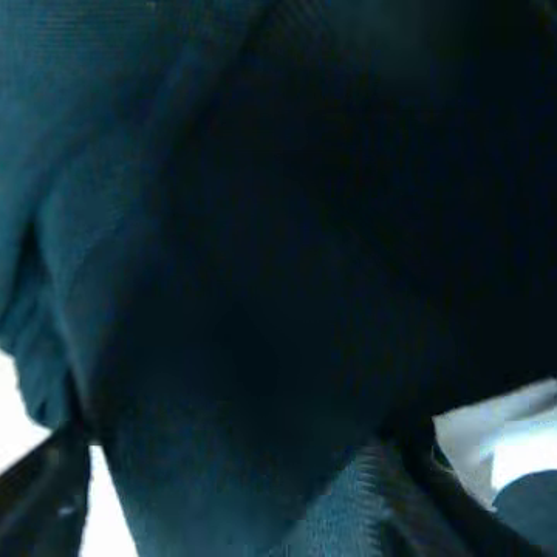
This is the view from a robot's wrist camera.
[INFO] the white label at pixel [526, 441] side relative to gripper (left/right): right
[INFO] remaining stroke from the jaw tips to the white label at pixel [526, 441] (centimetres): 3.1
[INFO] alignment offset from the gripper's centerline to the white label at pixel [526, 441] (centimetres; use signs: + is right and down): [7.9, 2.4]
